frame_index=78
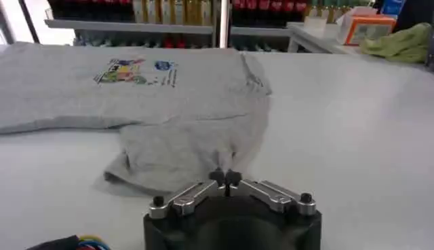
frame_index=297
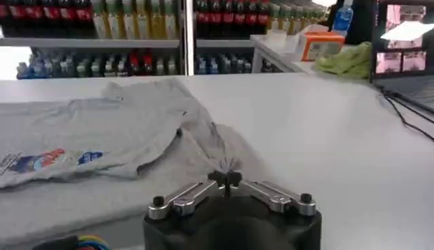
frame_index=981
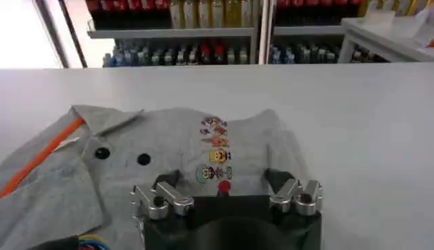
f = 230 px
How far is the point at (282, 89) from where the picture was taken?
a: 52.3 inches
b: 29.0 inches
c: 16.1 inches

c

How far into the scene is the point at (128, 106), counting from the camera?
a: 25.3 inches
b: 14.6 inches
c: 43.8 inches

b

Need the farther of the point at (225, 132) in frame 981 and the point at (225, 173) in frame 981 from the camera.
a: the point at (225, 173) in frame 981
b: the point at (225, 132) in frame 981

b

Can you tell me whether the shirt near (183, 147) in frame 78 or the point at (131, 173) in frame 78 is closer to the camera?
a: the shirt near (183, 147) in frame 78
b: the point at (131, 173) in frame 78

b

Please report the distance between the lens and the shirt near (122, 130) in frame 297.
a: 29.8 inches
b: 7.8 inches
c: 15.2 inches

c

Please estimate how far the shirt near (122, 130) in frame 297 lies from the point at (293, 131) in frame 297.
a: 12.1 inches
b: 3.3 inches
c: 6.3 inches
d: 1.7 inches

a

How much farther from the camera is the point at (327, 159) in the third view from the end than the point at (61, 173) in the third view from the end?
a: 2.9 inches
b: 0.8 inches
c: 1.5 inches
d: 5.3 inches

c

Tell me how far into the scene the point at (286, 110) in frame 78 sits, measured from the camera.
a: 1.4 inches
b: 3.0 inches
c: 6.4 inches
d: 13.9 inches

d

